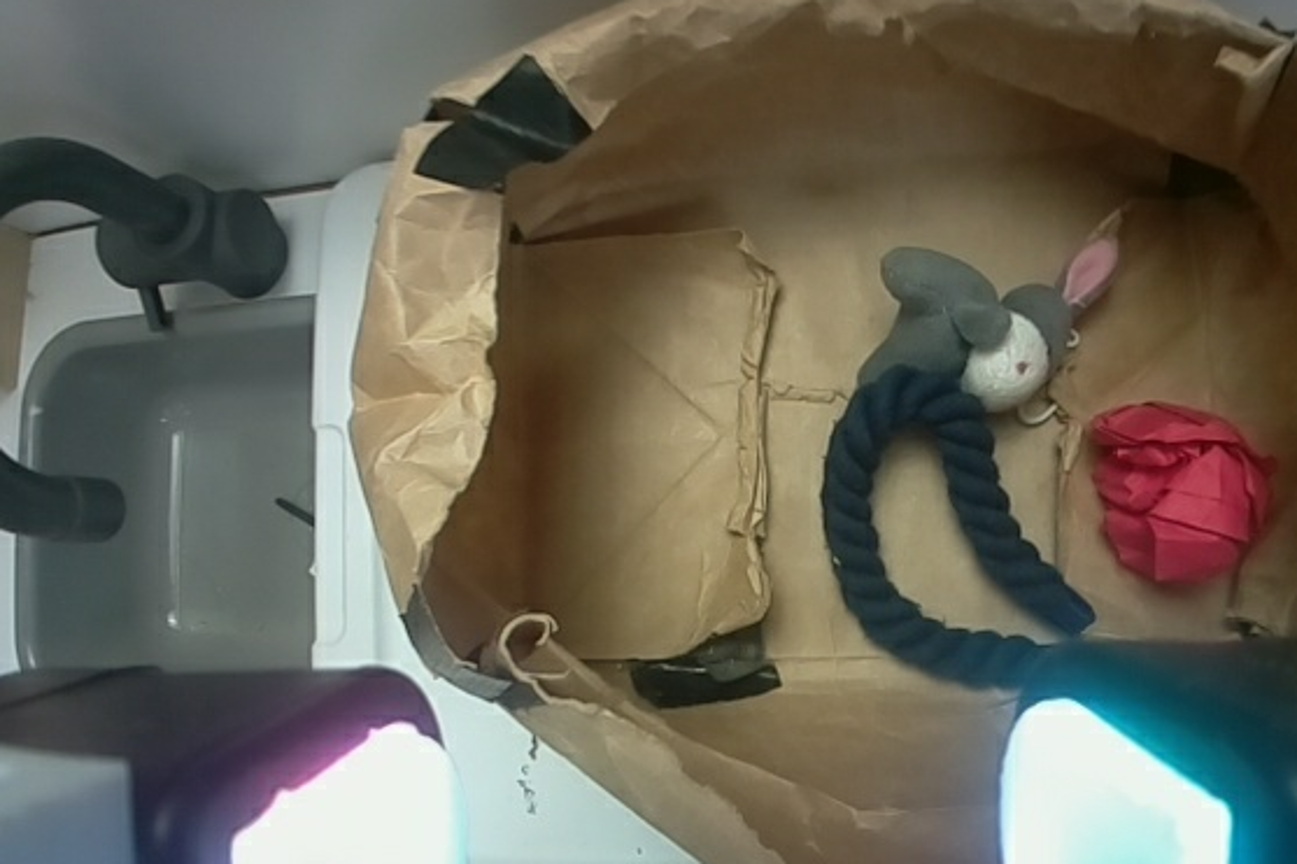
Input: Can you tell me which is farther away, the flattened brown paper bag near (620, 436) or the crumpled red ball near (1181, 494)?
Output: The flattened brown paper bag is farther.
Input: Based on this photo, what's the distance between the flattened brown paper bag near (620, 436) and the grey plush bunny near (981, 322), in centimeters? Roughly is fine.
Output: Looks like 13 cm.
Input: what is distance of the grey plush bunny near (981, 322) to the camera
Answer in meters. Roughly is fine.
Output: Looks like 0.22 m.
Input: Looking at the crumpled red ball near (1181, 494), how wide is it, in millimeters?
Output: Looks like 48 mm.
